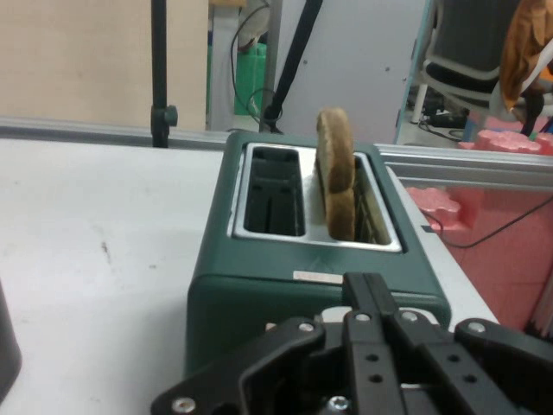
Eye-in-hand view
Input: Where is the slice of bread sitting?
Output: The bread is in the right slot of the green toaster.
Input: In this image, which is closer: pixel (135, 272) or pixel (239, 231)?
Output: Looks like pixel (239, 231).
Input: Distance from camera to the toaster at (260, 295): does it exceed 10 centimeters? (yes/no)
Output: Yes
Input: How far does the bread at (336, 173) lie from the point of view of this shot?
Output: Close to 27.4 centimeters.
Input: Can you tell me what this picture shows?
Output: A black robotic gripper is in front of a dark green two-slot toaster holding bread on a white table, with a chair and other workspace items in the background.
